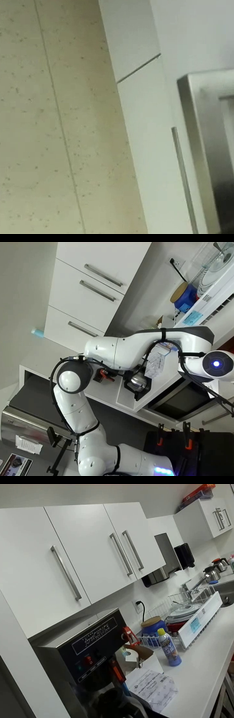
Operator: Camera distance of the spot at pixel (8, 36) in m? Reply in plain English.
Robot: The depth at the spot at pixel (8, 36) is 0.941 metres.
Operator: What's the z-distance of the spot at pixel (76, 108) from the camera in m? Reply in plain English.
Robot: The z-distance from the camera to the spot at pixel (76, 108) is 0.953 metres.
Operator: is the spot at pixel (128, 166) closer than 0.39 metres to the camera
Answer yes or no.
Robot: no
Operator: What is the true 3D distance from the spot at pixel (101, 120) to the spot at pixel (123, 33) in m? Reply in plain English.
Robot: The distance from the spot at pixel (101, 120) to the spot at pixel (123, 33) is 0.182 metres.
Operator: Between the spot at pixel (165, 125) and the spot at pixel (101, 120), which is nearer the lens? Reply in plain English.
Robot: From the camera's viewpoint, the closer of the spot at pixel (101, 120) and the spot at pixel (165, 125) is the spot at pixel (165, 125).
